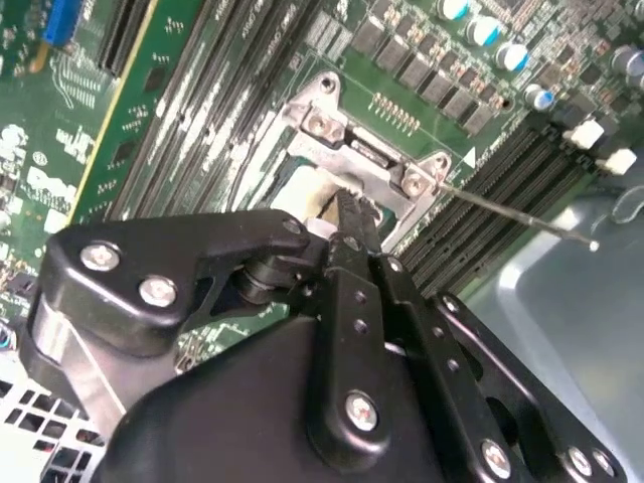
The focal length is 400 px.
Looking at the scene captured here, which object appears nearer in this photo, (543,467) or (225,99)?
(543,467)

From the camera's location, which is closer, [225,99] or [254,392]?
[254,392]

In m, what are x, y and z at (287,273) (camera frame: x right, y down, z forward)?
(-0.009, 0.009, 0.109)

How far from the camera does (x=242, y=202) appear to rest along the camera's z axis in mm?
171

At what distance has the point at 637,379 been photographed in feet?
0.420

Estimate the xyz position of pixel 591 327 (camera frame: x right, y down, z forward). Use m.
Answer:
(0.102, 0.033, 0.149)

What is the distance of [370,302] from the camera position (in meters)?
0.093

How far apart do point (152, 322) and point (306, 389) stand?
1.10 inches

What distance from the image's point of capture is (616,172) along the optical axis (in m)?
0.149

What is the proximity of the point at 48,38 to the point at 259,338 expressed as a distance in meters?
0.125

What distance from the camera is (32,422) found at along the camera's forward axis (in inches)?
9.26

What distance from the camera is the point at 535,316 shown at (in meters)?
0.171

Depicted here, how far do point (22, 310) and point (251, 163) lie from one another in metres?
0.149

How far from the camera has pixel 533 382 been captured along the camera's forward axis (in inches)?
3.96

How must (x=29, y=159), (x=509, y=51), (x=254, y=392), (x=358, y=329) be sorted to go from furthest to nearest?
1. (x=29, y=159)
2. (x=509, y=51)
3. (x=358, y=329)
4. (x=254, y=392)

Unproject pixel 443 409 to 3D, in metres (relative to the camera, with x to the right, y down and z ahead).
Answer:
(0.023, 0.031, 0.073)

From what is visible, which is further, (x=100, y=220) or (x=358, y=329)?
(x=100, y=220)

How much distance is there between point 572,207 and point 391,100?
98mm

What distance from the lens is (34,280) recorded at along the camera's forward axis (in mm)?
192

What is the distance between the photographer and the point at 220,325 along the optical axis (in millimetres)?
213

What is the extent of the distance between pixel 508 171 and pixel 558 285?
5.3cm

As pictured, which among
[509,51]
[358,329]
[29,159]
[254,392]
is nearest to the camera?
[254,392]

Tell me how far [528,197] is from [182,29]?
150 millimetres
